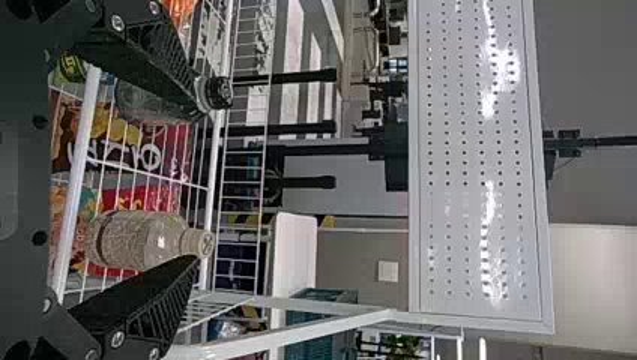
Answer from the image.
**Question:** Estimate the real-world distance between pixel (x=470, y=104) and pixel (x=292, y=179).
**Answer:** 137.2 cm

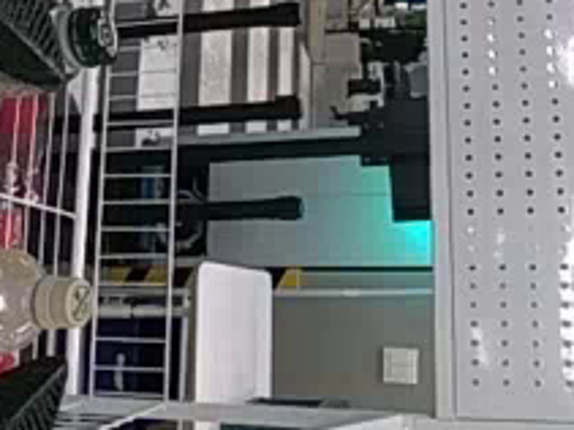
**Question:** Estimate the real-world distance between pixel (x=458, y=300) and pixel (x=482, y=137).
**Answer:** 14.5 cm

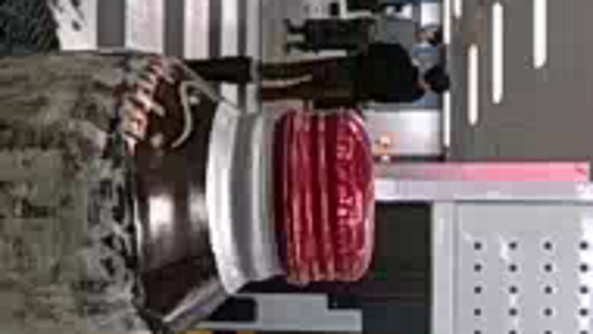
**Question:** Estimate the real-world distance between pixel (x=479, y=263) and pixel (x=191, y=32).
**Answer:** 395.8 cm

